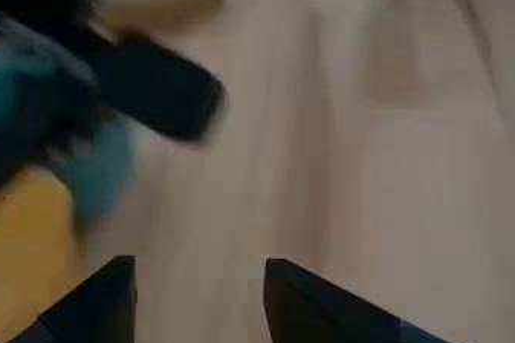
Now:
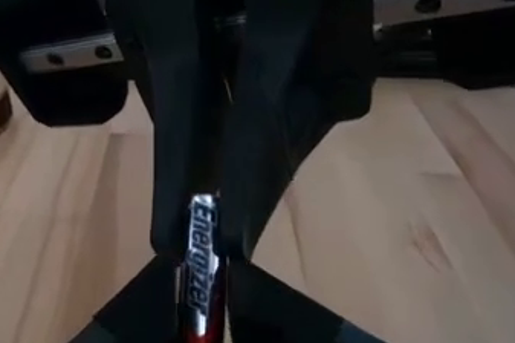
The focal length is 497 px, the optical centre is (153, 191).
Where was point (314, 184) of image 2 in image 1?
[510, 59]
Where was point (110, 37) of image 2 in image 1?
out of view
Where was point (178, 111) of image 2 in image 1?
moved
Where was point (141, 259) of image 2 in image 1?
[350, 107]
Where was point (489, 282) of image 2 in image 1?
out of view
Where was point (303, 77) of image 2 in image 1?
out of view
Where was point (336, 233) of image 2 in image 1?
out of view
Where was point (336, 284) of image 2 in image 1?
out of view
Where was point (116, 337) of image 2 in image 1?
on the gripper
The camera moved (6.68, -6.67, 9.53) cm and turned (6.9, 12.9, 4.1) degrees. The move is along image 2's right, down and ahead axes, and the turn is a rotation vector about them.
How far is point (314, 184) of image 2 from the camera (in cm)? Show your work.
Match in image 1: (510, 59)
Lens distortion: small
With the camera's turn undone = (510, 59) rotated by (-6.9, -12.9, -4.1) degrees = (349, 115)
Parallax in y = 115 - 184 = -69 px
Pixels from centre = 115 - 191 = -76 px
Depth = (focal length · move down - pixels from centre · move ahead) / parallax = (497 · (-6.67) - (-76) · 9.53) / (-69) = (-3314.99 - (-724.28)) / (-69) = -2590.71 / (-69) = 37.5 cm
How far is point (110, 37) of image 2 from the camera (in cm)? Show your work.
Match in image 1: out of view, so can't triangulate
Estimated depth ≈ 16.3 cm
